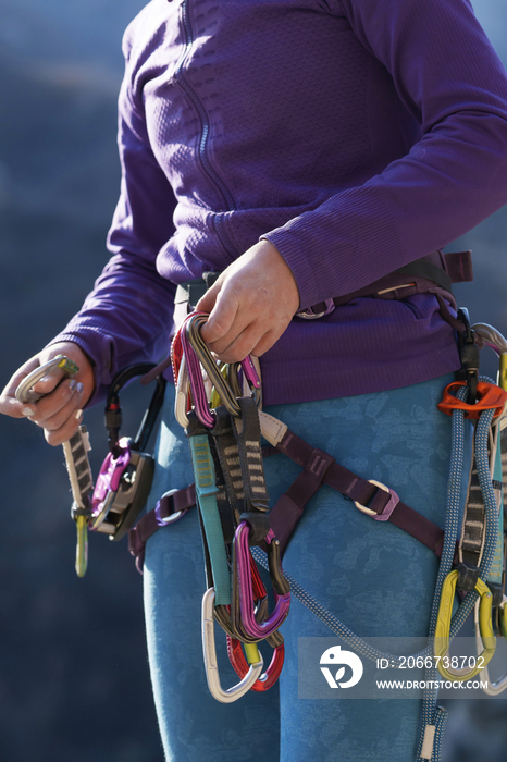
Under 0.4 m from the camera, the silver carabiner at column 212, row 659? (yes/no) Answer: no
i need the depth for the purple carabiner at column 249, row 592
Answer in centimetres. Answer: 85 cm
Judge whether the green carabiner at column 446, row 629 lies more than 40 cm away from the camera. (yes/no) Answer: yes
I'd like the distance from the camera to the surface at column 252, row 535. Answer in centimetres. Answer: 86 cm
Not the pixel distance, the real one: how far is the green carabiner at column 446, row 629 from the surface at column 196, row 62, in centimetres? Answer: 62 cm
